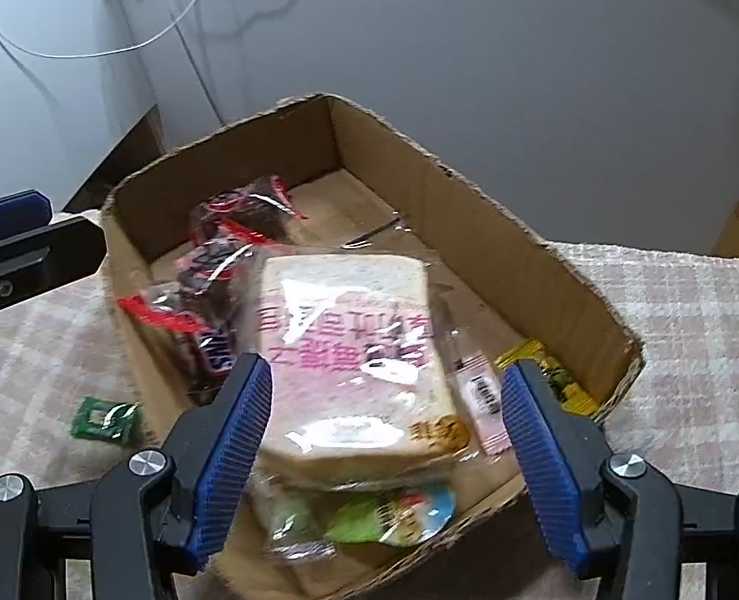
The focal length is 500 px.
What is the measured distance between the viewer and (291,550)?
0.570ft

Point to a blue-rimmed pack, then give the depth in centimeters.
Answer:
[395,513], 17.4 centimeters

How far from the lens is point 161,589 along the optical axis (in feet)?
0.181

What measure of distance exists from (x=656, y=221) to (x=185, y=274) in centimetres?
71.4

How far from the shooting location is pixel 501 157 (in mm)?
669

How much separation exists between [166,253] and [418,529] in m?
0.238

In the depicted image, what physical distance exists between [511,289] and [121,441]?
21.4 centimetres

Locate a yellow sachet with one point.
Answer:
(549, 368)

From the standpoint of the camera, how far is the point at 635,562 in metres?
0.057

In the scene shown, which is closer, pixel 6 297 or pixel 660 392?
pixel 6 297

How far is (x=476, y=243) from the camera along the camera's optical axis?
0.243m

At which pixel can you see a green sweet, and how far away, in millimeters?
[104, 416], 238 millimeters

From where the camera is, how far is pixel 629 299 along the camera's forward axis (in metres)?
0.249

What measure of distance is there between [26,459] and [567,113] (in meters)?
0.675

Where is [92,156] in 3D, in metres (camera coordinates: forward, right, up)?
(0.632, -0.411, 0.200)

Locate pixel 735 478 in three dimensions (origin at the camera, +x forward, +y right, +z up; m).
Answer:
(0.177, 0.169, -0.091)

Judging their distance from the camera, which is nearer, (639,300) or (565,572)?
(565,572)

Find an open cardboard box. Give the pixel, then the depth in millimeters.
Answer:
[573, 287], 193 millimeters

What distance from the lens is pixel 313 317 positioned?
0.200 metres

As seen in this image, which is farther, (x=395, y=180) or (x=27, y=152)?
(x=27, y=152)

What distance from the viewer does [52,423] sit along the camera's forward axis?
245mm
